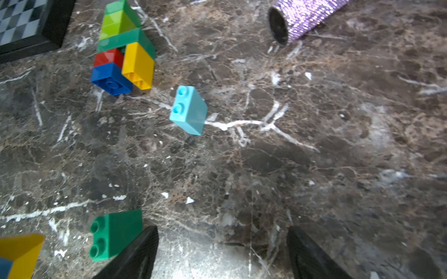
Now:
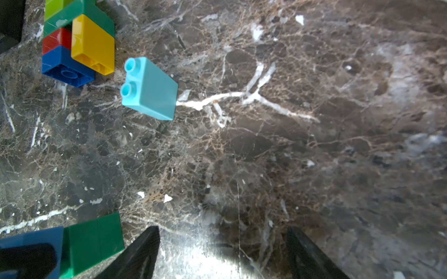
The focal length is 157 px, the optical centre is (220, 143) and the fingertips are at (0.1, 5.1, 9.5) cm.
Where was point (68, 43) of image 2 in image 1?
[120, 61]
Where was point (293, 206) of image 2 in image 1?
[297, 215]
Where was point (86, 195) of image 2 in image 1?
[109, 191]
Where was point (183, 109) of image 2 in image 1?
[210, 128]
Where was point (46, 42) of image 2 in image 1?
[99, 57]
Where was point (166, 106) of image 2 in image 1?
[199, 124]
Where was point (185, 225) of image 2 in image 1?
[203, 225]
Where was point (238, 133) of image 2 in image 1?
[256, 153]
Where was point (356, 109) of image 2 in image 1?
[346, 146]
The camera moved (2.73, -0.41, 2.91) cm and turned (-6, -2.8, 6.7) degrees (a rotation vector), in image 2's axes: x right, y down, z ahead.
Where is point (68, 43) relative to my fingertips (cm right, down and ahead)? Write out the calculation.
In image 1: (120, 61)
Lens distortion: small
Without the rotation = (120, 61) rotated by (6, 2.8, -6.7) degrees = (115, 54)
Parallax in x = 115 - 68 = 47 px
Pixels from centre = 115 - 220 = -105 px
Depth = (focal length * move right - pixels from centre * move ahead) / parallax = (157 * 2.73 - (-105) * 2.91) / 47 = (428.61 - (-305.55)) / 47 = 734.16 / 47 = 15.6 cm
Right of the camera: about -15.2 cm
Down from the camera: about -9.3 cm
Offset = (right, down, depth) - fingertips = (-15.2, -9.3, 15.6) - (0.1, 5.1, 9.5) = (-15.3, -14.4, 6.1) cm
Between the fingers? no
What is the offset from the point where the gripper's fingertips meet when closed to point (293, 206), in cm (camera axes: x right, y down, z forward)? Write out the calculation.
In image 1: (297, 215)
Lens distortion: small
Without the rotation = (297, 215) rotated by (6, 2.8, -6.7) degrees = (310, 188)
Parallax in y = 188 - 206 = -18 px
Pixels from centre = 188 - 143 = 45 px
Depth = (focal length * move down - pixels from centre * move ahead) / parallax = (157 * (-0.41) - 45 * 2.91) / (-18) = (-64.37 - 130.95) / (-18) = -195.32 / (-18) = 10.9 cm
Right of the camera: about 5.0 cm
Down from the camera: about 4.0 cm
Offset = (right, down, depth) - fingertips = (5.0, 4.0, 10.9) - (0.1, 5.1, 9.5) = (4.9, -1.1, 1.4) cm
Between the fingers? no
